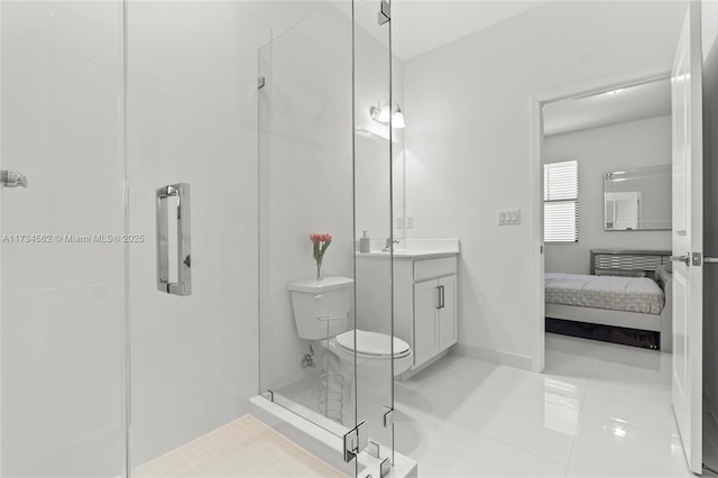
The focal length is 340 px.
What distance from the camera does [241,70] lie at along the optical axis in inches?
58.6

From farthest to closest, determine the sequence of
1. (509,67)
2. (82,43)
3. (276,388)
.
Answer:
(509,67) > (276,388) > (82,43)

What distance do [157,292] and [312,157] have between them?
0.77 m

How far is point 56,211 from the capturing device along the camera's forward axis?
1083mm

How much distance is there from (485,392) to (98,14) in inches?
101

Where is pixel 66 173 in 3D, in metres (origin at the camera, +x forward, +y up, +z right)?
(1.10, 0.21, -0.94)

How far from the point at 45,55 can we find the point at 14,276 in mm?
684

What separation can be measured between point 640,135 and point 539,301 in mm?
3572

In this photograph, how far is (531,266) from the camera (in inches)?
95.5

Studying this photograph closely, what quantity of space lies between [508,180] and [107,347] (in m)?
2.53

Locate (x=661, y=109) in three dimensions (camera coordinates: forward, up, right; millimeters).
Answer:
(4078, 1552, 3621)

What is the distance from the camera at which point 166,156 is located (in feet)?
4.11

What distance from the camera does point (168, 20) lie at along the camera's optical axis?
130 centimetres

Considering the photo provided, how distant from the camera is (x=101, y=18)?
1.17m

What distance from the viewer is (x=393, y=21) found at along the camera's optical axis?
261 cm

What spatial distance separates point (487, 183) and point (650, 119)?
11.1 feet

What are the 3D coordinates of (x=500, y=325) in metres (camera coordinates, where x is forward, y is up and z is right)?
(2.57, -0.66, 1.07)

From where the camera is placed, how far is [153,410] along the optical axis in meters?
1.23

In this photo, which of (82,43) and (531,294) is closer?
(82,43)

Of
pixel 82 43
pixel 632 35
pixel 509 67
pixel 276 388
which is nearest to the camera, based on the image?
pixel 82 43

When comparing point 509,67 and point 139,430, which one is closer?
point 139,430

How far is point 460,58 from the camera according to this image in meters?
2.79
